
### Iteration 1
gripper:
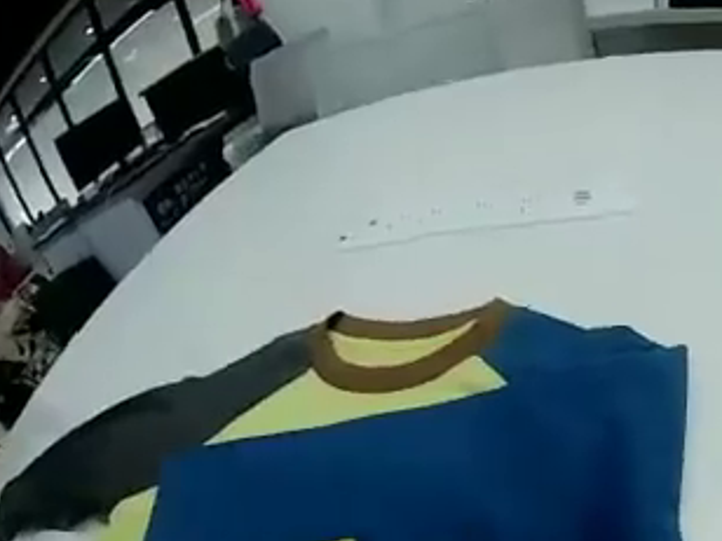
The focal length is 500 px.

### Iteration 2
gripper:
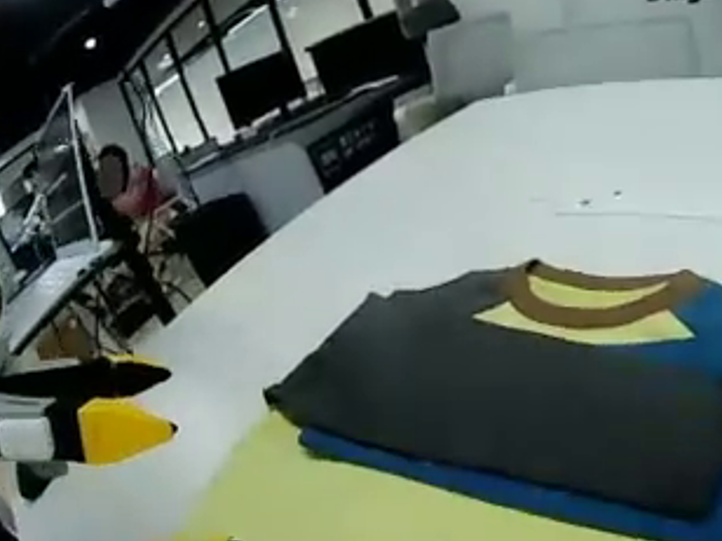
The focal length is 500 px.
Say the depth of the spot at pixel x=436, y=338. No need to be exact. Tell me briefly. From the lens, the spot at pixel x=436, y=338 is about 343 mm away.
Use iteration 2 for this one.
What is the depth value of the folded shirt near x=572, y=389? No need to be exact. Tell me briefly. The distance from the camera to the folded shirt near x=572, y=389 is 245 mm.
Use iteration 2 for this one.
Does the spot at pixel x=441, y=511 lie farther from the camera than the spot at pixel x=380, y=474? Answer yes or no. No
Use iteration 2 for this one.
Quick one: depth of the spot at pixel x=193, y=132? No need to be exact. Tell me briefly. The z-distance from the camera to the spot at pixel x=193, y=132 is 5773 mm.
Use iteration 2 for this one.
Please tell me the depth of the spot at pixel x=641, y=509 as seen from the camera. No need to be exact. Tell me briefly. Looking through the camera, the spot at pixel x=641, y=509 is about 168 mm away.
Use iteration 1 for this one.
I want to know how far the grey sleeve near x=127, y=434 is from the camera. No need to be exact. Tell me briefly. In camera coordinates, the grey sleeve near x=127, y=434 has a depth of 364 mm.
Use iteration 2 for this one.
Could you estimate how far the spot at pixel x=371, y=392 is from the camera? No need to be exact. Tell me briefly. The spot at pixel x=371, y=392 sits 318 mm from the camera.
